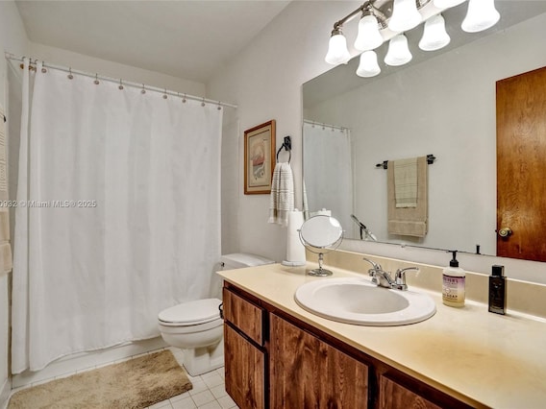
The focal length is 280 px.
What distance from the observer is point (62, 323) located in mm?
1852

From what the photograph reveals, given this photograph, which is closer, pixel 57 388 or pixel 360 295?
pixel 360 295

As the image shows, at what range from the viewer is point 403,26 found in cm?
113

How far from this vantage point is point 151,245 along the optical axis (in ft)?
6.91

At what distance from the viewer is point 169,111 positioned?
2186 mm

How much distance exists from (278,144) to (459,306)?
1399mm

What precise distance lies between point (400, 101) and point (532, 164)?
560 mm

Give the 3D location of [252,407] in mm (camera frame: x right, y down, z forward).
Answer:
(-86, 858, 1188)

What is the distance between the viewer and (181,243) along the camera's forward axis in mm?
2217

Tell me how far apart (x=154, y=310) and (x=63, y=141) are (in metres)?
1.31

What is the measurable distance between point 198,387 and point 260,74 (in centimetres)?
219

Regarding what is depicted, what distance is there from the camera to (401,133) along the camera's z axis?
1224 mm

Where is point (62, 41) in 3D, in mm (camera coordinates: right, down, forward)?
(-1670, -1298, 2287)

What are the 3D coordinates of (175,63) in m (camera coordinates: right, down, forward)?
(-0.90, -1.31, 2.63)

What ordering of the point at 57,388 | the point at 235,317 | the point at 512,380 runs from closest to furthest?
1. the point at 512,380
2. the point at 235,317
3. the point at 57,388

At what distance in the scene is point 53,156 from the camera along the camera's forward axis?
1813 mm

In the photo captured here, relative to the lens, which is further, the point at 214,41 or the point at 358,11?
the point at 214,41

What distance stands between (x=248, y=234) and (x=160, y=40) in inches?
66.8

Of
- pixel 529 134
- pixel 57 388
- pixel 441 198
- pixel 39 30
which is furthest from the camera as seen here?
pixel 39 30

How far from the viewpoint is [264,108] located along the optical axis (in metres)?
2.08

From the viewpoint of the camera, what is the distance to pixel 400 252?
1.23 m

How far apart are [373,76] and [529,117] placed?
26.2 inches
